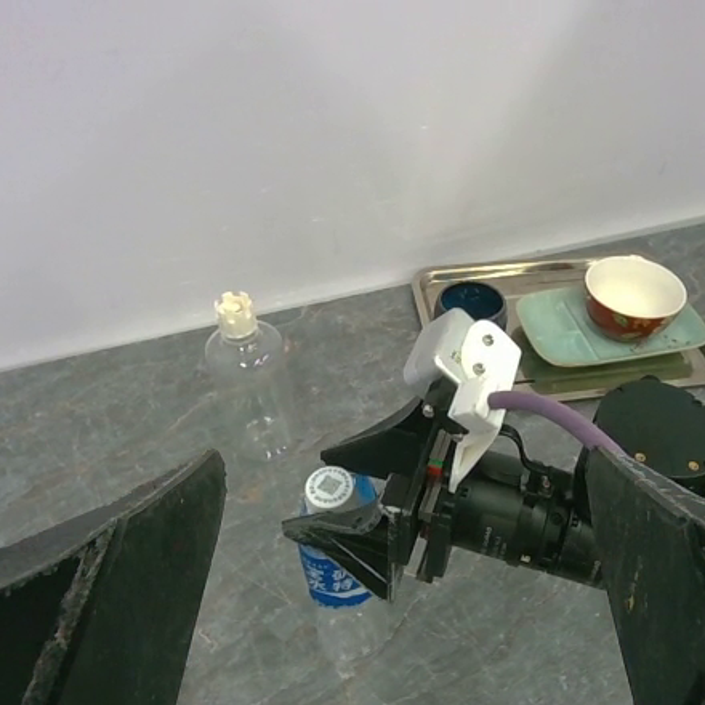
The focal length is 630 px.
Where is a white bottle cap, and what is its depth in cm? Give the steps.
Position in the image: (234, 311)
Endpoints: (231, 293), (240, 337)
Span in the image = √((240 - 231)² + (337 - 293)²) = 45 px
True span ≈ 3.8 cm
Distance = focal length × true span / span in the image = 630 × 3.8 / 45 = 53.2 cm
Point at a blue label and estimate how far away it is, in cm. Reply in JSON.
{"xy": [334, 588], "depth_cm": 41.5}
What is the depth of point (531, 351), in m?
0.749
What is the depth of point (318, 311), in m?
0.805
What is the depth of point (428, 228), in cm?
83.3
